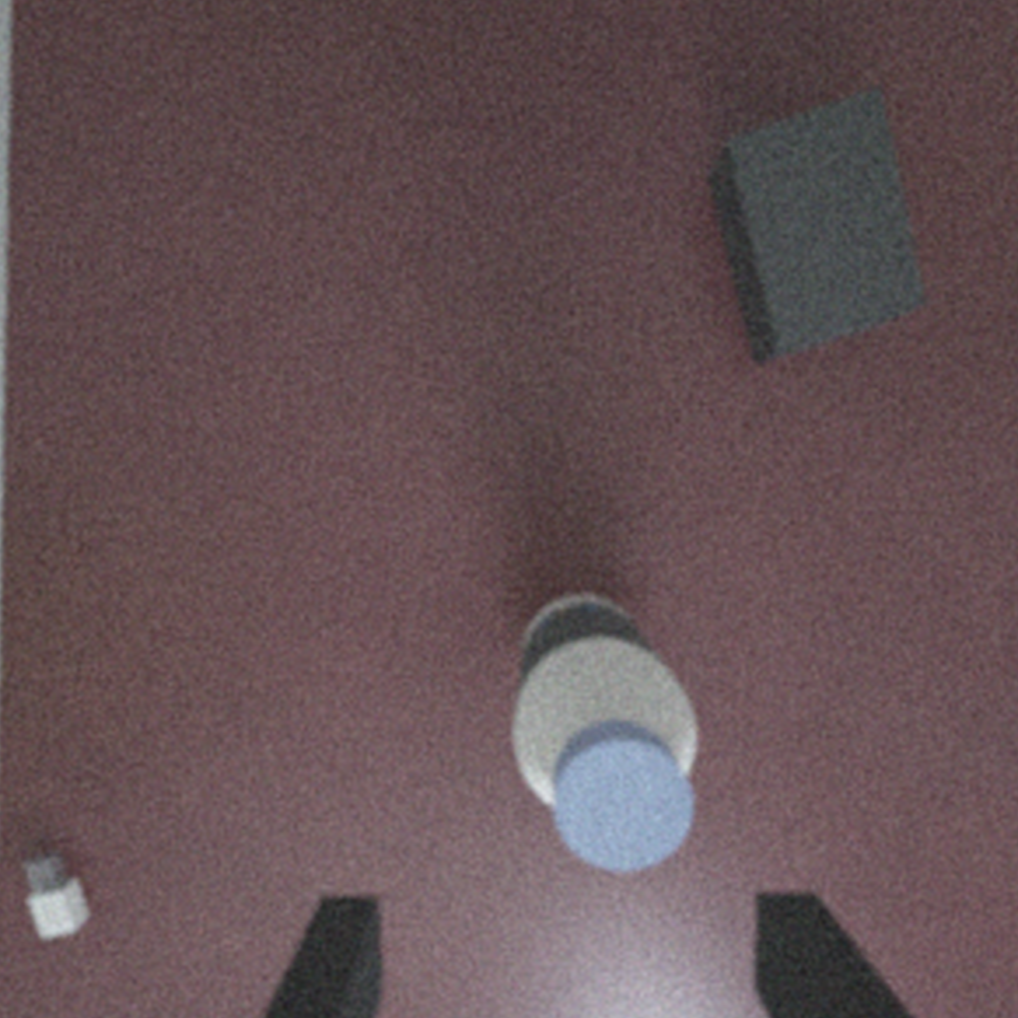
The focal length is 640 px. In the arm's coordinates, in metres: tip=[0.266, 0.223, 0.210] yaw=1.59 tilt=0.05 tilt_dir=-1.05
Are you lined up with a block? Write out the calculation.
Block: at (816, 229)
Where the gripper would land: (552, 708)
Gap right in the picture ~ 0.089 m
Gap up in the picture ~ 0.178 m
Picture right, in the arm's axes = (cos(yaw), sin(yaw)) = (cos(1.59), sin(1.59)) = (-0.019, 1.000)
Picture up, in the arm's axes = (-sin(yaw), cos(yaw)) = (-1.000, -0.019)
Move = gap right * picture right + gap up * picture up = 0.089 * (-0.019, 1.000) + 0.178 * (-1.000, -0.019) = (-0.180, 0.086) m
New position = tip + move = (0.266, 0.223) + (-0.180, 0.086) = (0.086, 0.309) m
Length of the move = sqrt((-0.180)**2 + 0.086**2) = 0.199 m
Lined up (within 0.02 m)? 0.199 >= 0.02, so no
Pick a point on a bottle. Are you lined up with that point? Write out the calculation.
Bottle: at (610, 760)
Where the gripper would land: (552, 708)
Gap right in the picture ~ 0.010 m
Gap up in the picture ~ 0.034 m, ignoring height (the point only appears below the landing spot because of the viewpoint)
Picture right, in the arm's axes = (cos(yaw), sin(yaw)) = (cos(1.59), sin(1.59)) = (-0.019, 1.000)
Picture up, in the arm's axes = (-sin(yaw), cos(yaw)) = (-1.000, -0.019)
Move = gap right * picture right + gap up * picture up = 0.010 * (-0.019, 1.000) + 0.034 * (-1.000, -0.019) = (-0.034, 0.009) m
New position = tip + move = (0.266, 0.223) + (-0.034, 0.009) = (0.232, 0.232) m
Length of the move = sqrt((-0.034)**2 + 0.009**2) = 0.035 m
Lined up (within 0.02 m)? 0.035 >= 0.02, so no
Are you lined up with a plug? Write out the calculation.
Plug: at (54, 897)
Where the gripper would land: (552, 708)
Gap right in the picture ~ -0.222 m
Gap up in the picture ~ -0.085 m
Picture right, in the arm's axes = (cos(yaw), sin(yaw)) = (cos(1.59), sin(1.59)) = (-0.019, 1.000)
Picture up, in the arm's axes = (-sin(yaw), cos(yaw)) = (-1.000, -0.019)
Move = gap right * picture right + gap up * picture up = -0.222 * (-0.019, 1.000) + (-0.085) * (-1.000, -0.019) = (0.089, -0.220) m
New position = tip + move = (0.266, 0.223) + (0.089, -0.220) = (0.355, 0.003) m
Length of the move = sqrt(0.089**2 + (-0.220)**2) = 0.237 m
Lined up (within 0.02 m)? 0.237 >= 0.02, so no
